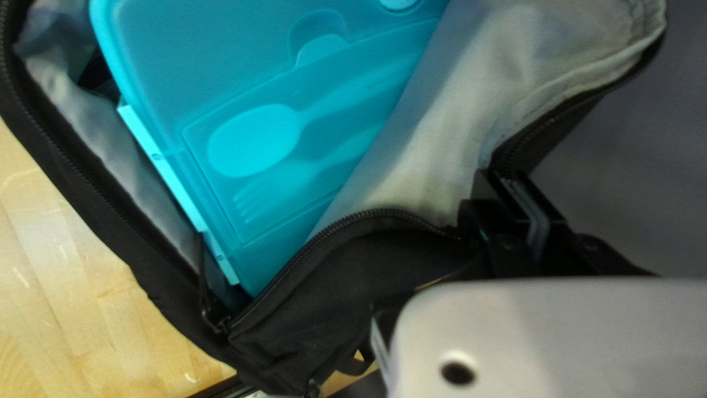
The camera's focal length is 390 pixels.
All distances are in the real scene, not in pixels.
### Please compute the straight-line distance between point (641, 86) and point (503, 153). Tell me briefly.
0.469 m

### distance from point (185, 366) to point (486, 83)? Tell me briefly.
Around 0.395 m, point to point.

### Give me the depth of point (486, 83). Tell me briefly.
Roughly 0.173 m.

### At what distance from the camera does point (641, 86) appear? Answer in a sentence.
I'd estimate 0.479 m.

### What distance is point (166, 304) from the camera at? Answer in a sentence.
I'd say 0.213 m.

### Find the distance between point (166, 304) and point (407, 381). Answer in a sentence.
It's about 0.180 m.

